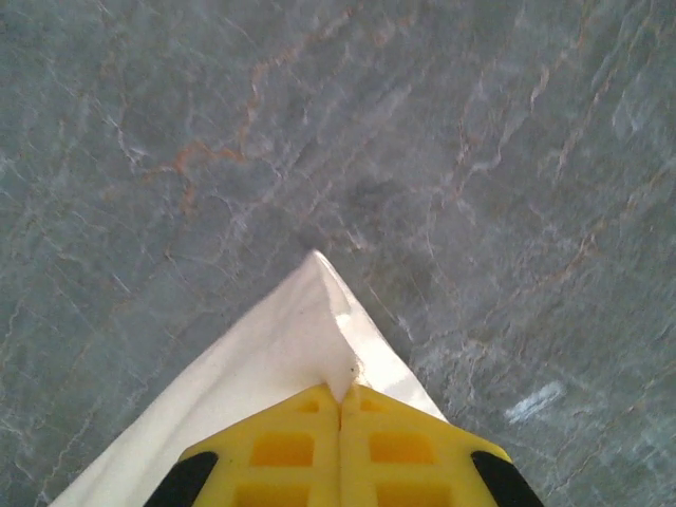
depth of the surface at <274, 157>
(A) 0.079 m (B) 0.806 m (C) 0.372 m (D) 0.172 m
D
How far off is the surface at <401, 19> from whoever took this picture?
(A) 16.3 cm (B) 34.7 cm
A
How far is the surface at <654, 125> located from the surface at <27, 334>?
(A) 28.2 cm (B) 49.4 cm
A
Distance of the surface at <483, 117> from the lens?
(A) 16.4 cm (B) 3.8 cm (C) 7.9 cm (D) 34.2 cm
A
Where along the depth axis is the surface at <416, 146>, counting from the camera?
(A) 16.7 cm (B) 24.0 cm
A
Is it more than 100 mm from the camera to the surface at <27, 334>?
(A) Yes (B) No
A
